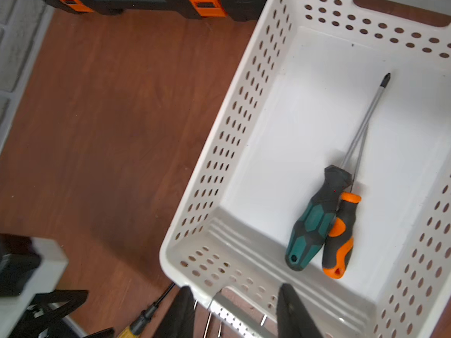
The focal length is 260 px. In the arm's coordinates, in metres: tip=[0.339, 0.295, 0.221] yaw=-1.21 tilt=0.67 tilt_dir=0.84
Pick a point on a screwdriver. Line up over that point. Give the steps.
Screwdriver: pixel (312, 226)
Going straight down, the gripper lands at: (293, 225)
Gap right in the picture ≈ 0.019 m
Gap up in the picture ≈ 0.000 m
Picture right, in the arm's axes = (cos(yaw), sin(yaw)) = (cos(-1.21), sin(-1.21)) = (0.353, -0.936)
Picture up, in the arm's axes = (-sin(yaw), cos(yaw)) = (0.936, 0.353)
Move = gap right · picture right + gap up · picture up = 0.019 · (0.353, -0.936) + 0.000 · (0.936, 0.353) = (0.007, -0.018) m
New position = tip + move = (0.339, 0.295) + (0.007, -0.018) = (0.346, 0.277) m
Distance to move = √(0.007² + (-0.018)²) = 0.019 m
Lined up already (within 0.02 m)? 0.019 < 0.02, so yes
